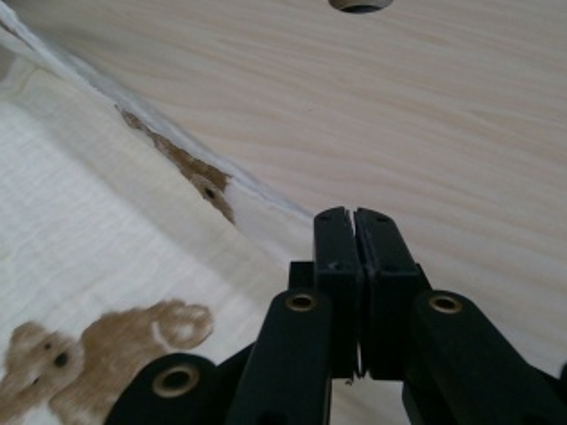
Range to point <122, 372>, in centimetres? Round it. 15 cm
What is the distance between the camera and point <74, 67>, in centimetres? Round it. 28 cm
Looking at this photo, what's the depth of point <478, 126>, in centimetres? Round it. 20 cm
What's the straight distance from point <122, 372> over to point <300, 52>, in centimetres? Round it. 21 cm
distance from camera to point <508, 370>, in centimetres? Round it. 5 cm
